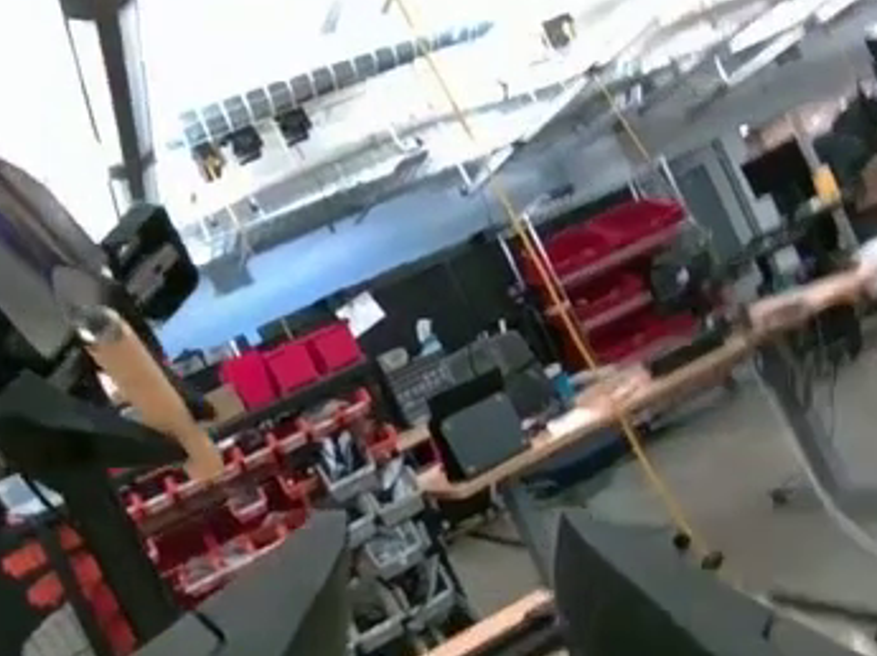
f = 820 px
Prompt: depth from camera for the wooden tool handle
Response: 31.3 cm

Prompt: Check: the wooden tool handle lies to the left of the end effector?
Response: yes

